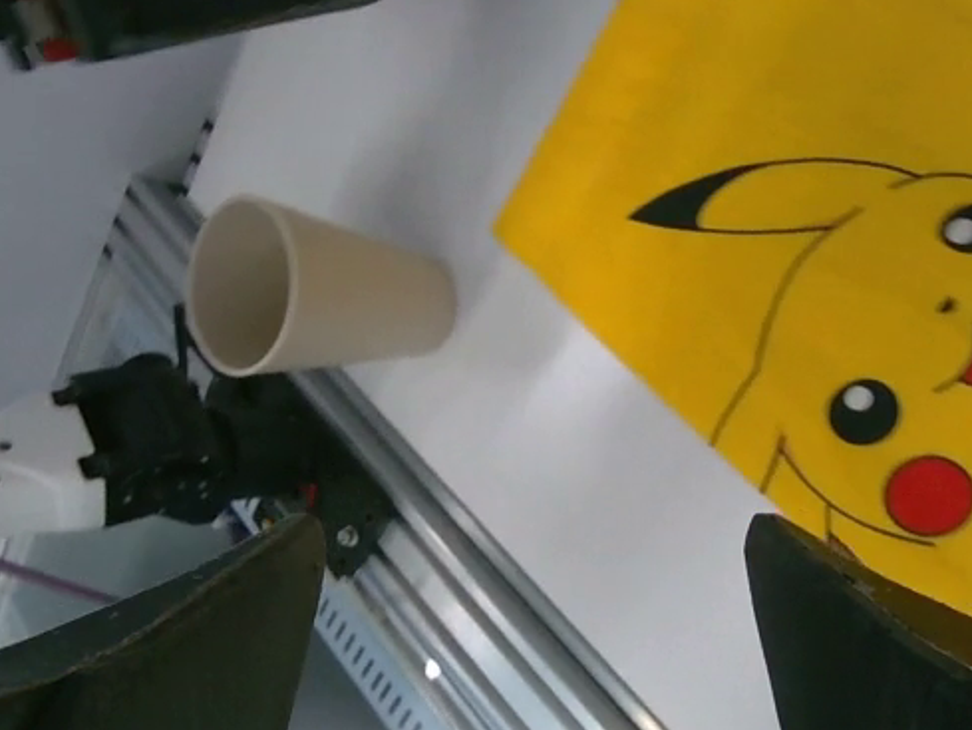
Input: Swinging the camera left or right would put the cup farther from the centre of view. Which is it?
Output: right
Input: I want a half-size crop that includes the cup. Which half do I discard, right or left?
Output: right
